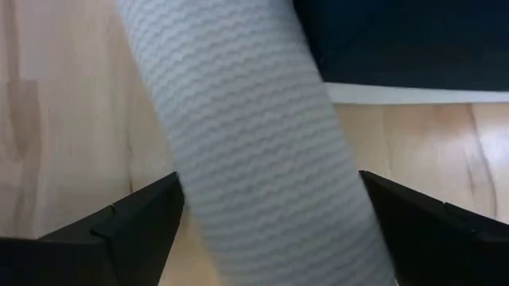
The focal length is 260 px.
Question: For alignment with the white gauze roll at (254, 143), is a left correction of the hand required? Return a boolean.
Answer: true

